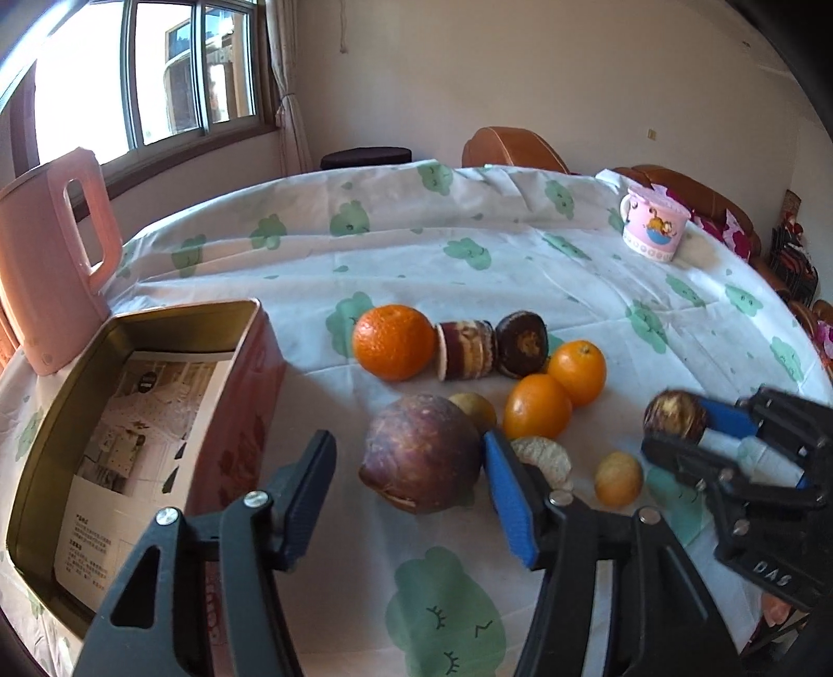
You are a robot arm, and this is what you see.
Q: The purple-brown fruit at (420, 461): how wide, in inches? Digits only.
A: 1.7
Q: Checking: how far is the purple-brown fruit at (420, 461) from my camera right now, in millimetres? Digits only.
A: 105
